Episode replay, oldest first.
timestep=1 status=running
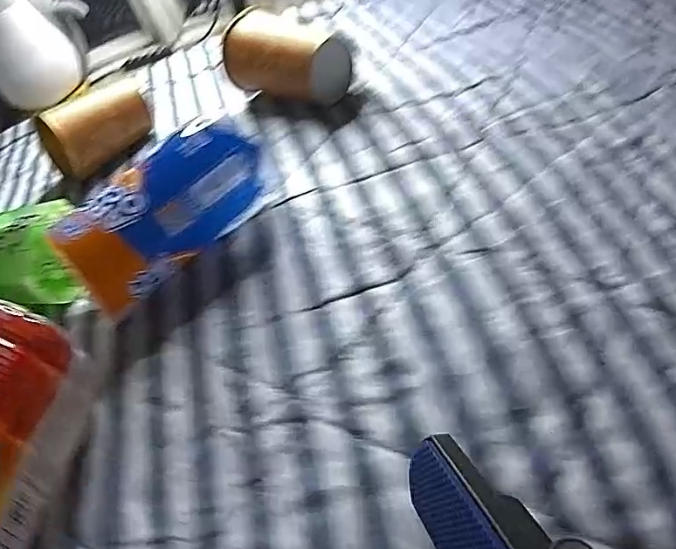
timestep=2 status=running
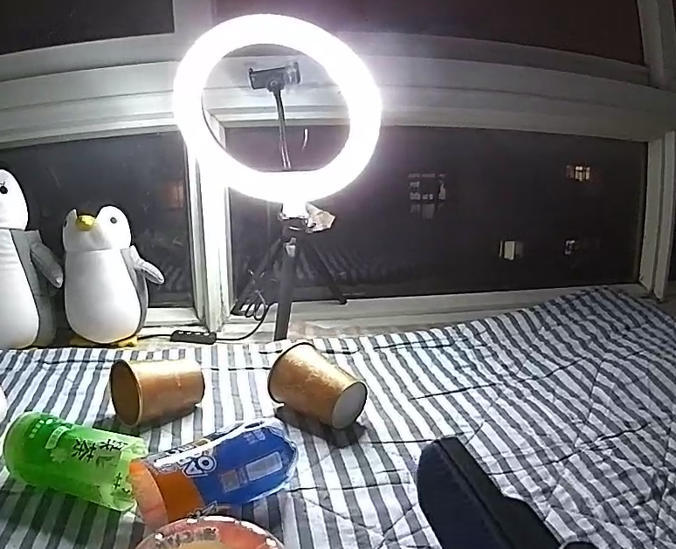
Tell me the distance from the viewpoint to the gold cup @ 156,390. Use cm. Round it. 51 cm.
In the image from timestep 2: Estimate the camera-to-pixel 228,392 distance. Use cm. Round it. 61 cm.
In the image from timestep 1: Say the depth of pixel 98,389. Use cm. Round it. 25 cm.
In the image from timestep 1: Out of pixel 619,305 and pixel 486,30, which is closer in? Pixel 619,305.
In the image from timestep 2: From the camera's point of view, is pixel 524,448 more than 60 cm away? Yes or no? No.
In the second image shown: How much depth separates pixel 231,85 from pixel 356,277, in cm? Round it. 20 cm.
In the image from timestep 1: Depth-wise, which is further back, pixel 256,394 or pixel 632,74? Pixel 632,74.
